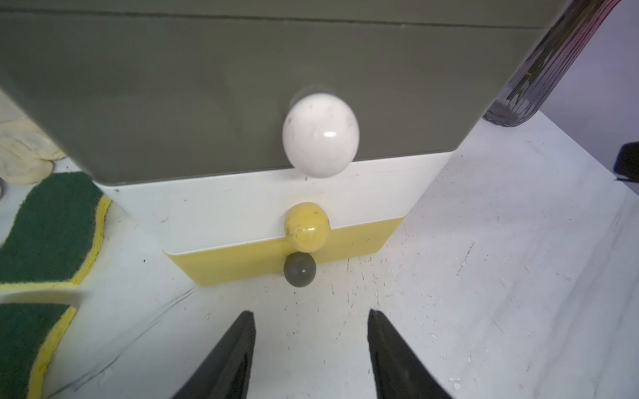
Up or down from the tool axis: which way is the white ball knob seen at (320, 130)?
up
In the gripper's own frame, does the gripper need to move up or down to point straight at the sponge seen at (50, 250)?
down
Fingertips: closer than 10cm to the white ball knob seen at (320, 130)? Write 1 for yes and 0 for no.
1
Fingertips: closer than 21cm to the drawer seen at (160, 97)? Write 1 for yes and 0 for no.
1
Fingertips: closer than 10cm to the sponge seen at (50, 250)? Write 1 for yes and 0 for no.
0
